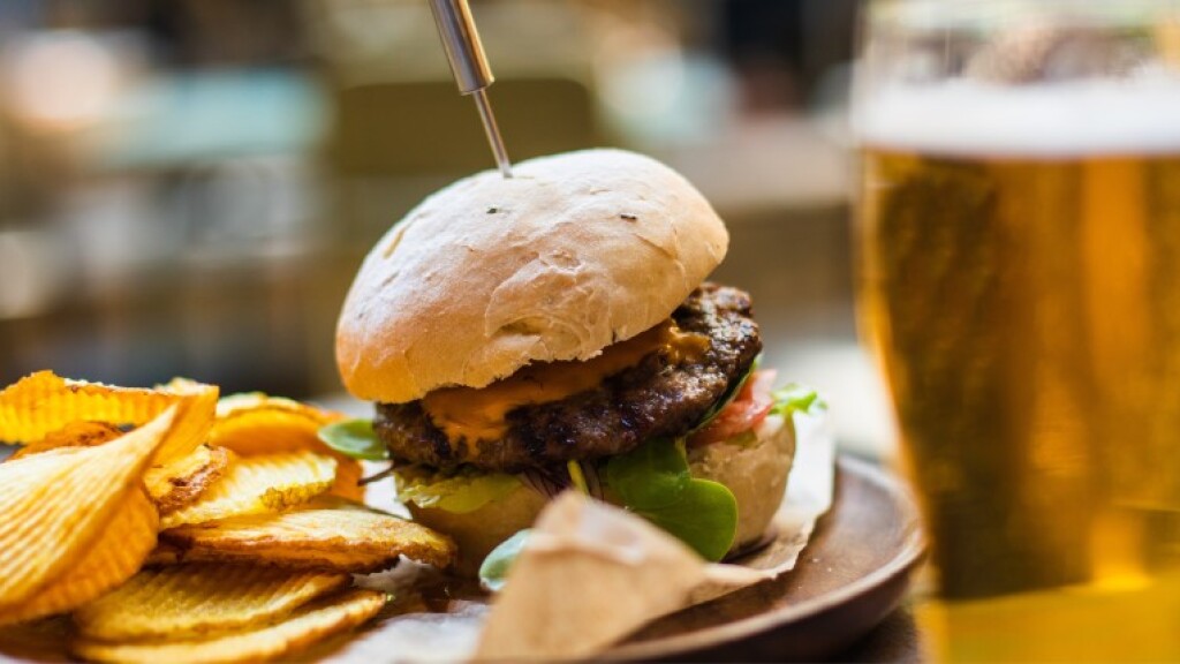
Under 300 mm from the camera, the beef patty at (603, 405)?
no
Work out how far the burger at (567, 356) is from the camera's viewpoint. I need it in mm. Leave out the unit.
518
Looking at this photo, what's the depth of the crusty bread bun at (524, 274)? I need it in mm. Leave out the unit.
523
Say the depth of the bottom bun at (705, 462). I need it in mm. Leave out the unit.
542
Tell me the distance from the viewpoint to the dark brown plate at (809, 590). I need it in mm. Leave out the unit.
523
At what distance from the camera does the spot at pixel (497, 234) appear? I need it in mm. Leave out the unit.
536
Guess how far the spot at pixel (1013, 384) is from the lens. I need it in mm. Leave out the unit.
433
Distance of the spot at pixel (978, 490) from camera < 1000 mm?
yes
